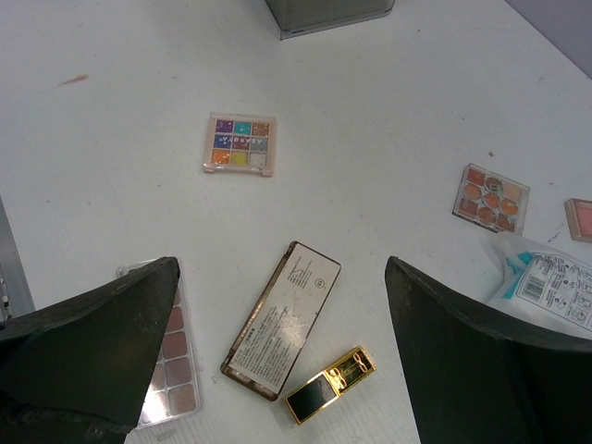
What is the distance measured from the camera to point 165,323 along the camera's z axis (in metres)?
0.138

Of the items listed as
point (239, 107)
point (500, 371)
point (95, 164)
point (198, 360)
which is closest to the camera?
point (500, 371)

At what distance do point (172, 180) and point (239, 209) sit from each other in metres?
0.074

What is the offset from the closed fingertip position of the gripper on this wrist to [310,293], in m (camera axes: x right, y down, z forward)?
(0.019, 0.041, 0.169)

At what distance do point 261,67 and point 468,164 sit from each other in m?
0.268

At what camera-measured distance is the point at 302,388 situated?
27.5cm

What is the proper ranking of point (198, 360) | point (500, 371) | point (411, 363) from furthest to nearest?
point (198, 360) > point (411, 363) > point (500, 371)

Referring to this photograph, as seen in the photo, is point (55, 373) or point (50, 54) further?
point (50, 54)

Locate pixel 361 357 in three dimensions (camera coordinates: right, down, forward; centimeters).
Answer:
(5.2, 10.4, 29.0)

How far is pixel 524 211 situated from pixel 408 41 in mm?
269

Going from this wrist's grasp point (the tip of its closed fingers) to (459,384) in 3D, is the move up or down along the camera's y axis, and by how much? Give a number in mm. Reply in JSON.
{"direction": "down", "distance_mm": 21}

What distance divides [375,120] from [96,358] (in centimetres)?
39.0

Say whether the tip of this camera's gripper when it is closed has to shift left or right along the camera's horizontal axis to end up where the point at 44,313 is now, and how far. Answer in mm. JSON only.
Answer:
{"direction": "left", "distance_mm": 56}

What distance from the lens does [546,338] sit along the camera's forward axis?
0.072 meters

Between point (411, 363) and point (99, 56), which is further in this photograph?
point (99, 56)

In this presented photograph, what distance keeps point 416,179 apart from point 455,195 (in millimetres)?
44

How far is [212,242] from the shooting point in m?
0.339

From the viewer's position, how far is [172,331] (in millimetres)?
299

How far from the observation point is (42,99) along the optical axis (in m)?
0.387

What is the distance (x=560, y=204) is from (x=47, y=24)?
63.1cm

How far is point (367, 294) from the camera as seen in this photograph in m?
0.333

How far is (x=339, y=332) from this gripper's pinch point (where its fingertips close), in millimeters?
188

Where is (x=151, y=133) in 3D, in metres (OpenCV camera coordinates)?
(-0.154, -0.099, 0.382)

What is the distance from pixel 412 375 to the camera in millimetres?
120

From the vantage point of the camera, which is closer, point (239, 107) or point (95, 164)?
point (95, 164)

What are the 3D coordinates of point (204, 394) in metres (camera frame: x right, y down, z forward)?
(-0.073, 0.133, 0.286)

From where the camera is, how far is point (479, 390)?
7.6 centimetres
